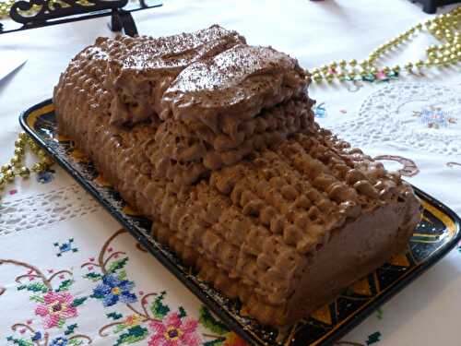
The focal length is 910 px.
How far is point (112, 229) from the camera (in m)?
0.702
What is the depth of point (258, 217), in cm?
59.6
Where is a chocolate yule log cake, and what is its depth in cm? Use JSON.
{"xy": [233, 167], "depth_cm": 61.7}
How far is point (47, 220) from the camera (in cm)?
71.9
